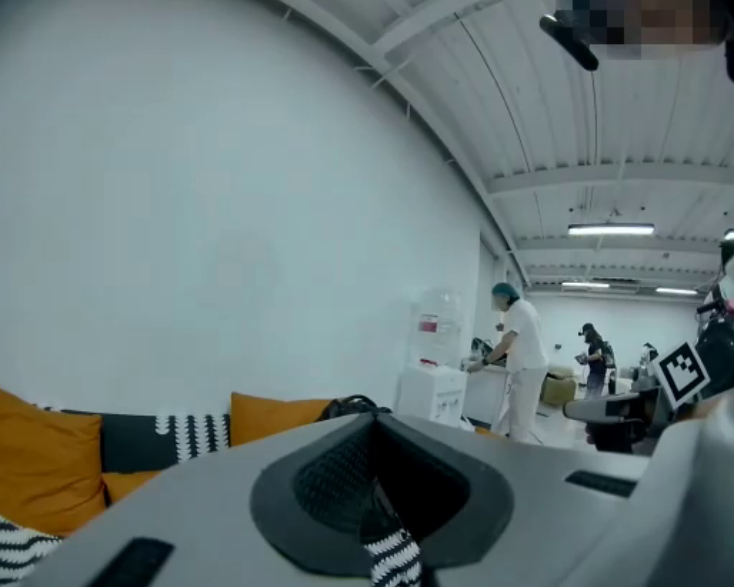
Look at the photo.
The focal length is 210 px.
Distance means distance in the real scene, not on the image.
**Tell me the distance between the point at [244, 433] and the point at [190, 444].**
197 mm

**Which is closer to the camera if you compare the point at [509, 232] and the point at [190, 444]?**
the point at [190, 444]

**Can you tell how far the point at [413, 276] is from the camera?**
1485 mm

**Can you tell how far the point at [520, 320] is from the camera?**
1620 mm

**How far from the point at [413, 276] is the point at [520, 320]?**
1067 mm

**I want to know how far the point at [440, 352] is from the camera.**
1186 mm

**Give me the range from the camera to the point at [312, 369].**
945 mm

